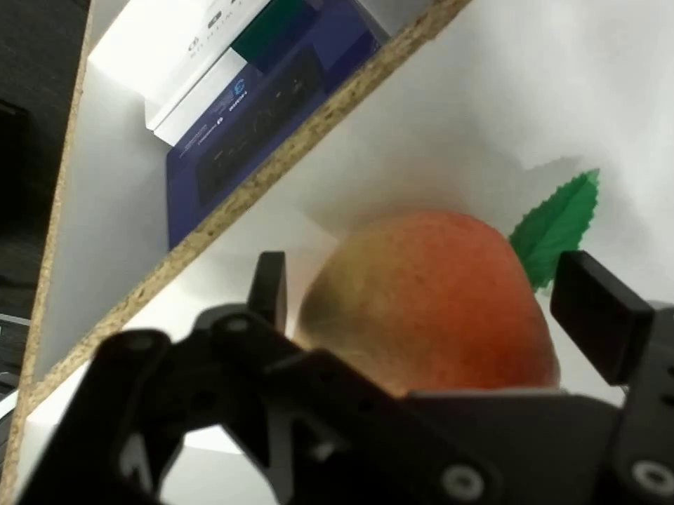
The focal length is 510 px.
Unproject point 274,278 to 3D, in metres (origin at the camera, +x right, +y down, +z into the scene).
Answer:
(-0.017, 0.007, 0.139)

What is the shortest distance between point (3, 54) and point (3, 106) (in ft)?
0.366

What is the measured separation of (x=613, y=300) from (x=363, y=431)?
0.087 meters

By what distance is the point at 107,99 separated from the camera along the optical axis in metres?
0.375

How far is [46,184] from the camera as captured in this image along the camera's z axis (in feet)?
4.050

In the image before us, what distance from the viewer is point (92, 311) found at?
9.89 inches

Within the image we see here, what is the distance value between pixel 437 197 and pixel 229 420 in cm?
10.3

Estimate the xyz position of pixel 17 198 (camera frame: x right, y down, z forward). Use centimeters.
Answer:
(-76.9, -13.1, 124.3)

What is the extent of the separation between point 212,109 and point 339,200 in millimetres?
240

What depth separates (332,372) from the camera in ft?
0.296

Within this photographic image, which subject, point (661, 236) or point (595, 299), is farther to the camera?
point (661, 236)

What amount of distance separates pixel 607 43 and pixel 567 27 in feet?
0.054

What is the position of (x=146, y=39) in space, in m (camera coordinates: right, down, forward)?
(-0.142, -0.159, 0.384)

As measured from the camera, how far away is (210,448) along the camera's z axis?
0.768 ft

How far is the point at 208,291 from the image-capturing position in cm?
18.9

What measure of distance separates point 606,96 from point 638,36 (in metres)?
0.019

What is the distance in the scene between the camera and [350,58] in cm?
28.9

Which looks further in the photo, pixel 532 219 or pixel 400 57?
pixel 532 219

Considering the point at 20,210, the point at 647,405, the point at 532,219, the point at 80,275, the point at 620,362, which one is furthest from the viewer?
the point at 20,210

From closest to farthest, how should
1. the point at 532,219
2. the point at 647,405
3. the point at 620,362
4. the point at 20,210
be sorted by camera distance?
the point at 647,405 < the point at 620,362 < the point at 532,219 < the point at 20,210

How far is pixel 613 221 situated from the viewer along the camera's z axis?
0.644 ft

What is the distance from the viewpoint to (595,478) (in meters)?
0.073

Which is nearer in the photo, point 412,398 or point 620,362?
point 412,398
